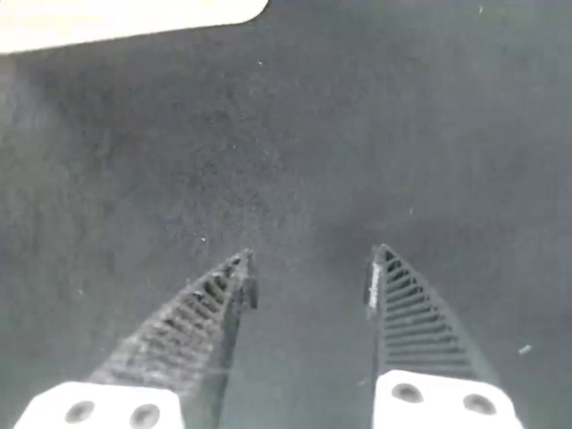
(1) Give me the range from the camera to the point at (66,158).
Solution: The distance between the lens and the point at (66,158) is 18.3 centimeters.
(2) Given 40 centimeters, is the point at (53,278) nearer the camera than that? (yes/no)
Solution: Yes
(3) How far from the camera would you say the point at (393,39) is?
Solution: The depth of the point at (393,39) is 20.2 centimeters.
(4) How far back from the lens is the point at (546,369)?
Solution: The depth of the point at (546,369) is 18.8 centimeters.
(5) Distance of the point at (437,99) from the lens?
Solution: The camera depth at the point at (437,99) is 20.0 centimeters.
